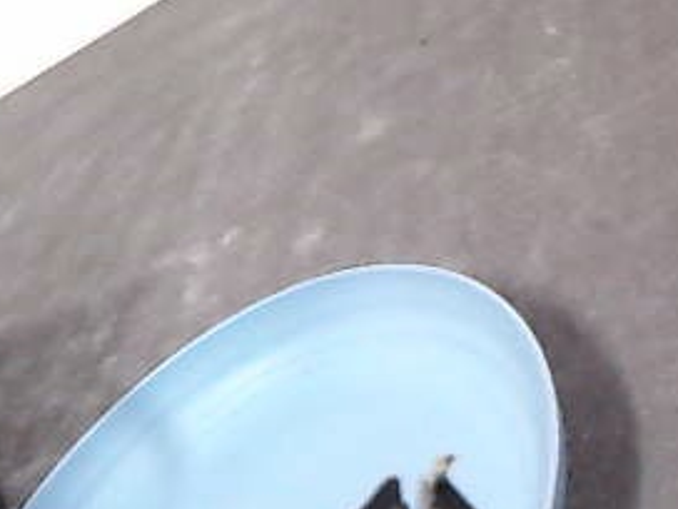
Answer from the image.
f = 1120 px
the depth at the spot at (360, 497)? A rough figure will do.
From the lens, the spot at (360, 497) is about 12 in away.
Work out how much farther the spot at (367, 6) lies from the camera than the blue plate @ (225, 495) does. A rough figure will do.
Subtracting the depth of the blue plate @ (225, 495) from that of the spot at (367, 6) gives 9 in.
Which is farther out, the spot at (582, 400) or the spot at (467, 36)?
Of the spot at (582, 400) and the spot at (467, 36), the one farther from the camera is the spot at (467, 36).
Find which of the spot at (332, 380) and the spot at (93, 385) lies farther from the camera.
Depth comparison of the spot at (332, 380) and the spot at (93, 385): the farther is the spot at (93, 385).
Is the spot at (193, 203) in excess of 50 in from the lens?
nope
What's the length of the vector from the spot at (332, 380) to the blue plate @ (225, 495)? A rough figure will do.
The straight-line distance between the spot at (332, 380) and the blue plate @ (225, 495) is 2 in.
